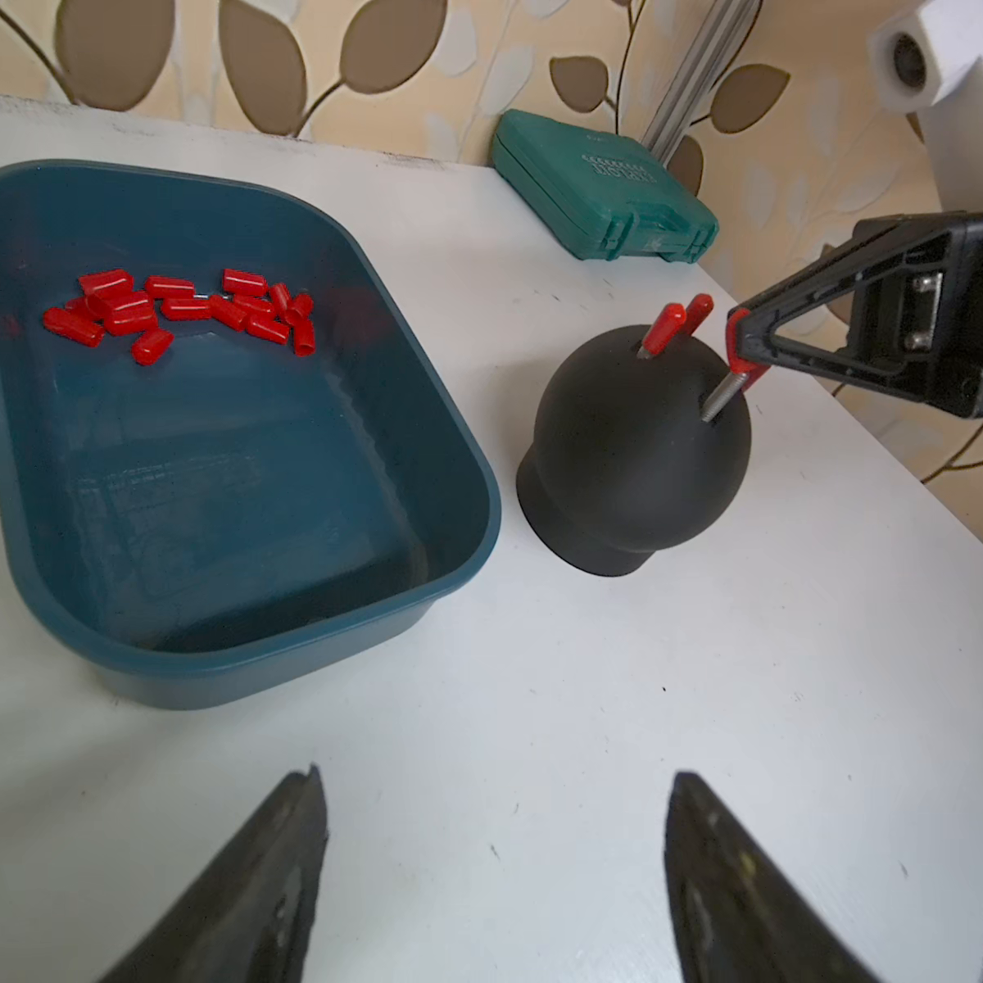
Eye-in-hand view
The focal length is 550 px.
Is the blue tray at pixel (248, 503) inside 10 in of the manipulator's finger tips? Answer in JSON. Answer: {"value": true}
